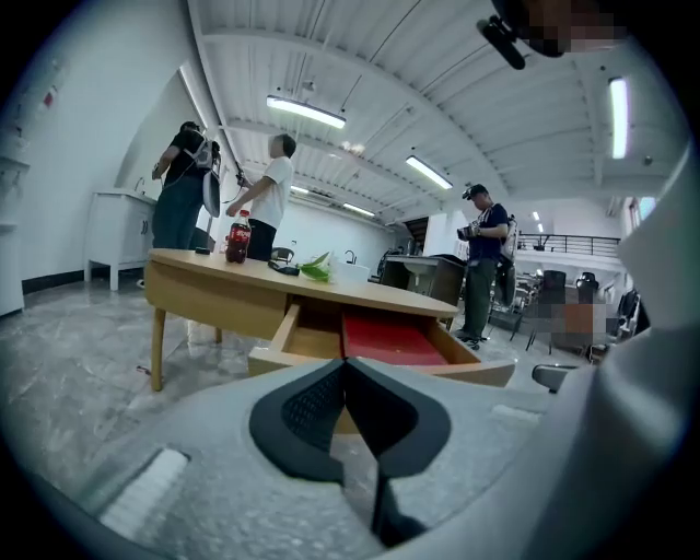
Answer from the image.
Pixel [463, 234]: more than 3 m from the lens or not? (Y/N)
N
distance camera pixel [433, 174]
I'd estimate 2.63 m.
How far is pixel [401, 272] from me, looking through this camera?
About 2.13 m.
What's the depth to pixel [234, 353]?
About 0.69 m.
Could you estimate how far pixel [494, 232] is from the camera?
Somewhere near 1.13 m.
Can you tell me which is farther away, pixel [419, 172] or pixel [452, 166]?
The farther one is pixel [419, 172].
